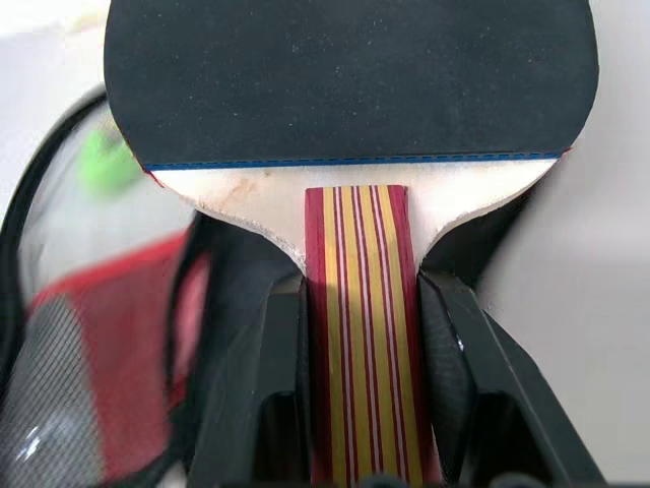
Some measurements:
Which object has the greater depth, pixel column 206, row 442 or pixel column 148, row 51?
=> pixel column 148, row 51
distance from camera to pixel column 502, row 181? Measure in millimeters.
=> 103
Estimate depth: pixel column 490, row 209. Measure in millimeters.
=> 104
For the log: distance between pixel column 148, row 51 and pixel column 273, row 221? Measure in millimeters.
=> 61
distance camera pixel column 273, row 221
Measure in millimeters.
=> 101
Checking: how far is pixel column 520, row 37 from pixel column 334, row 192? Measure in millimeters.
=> 68
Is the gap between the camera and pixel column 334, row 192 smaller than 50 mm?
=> no
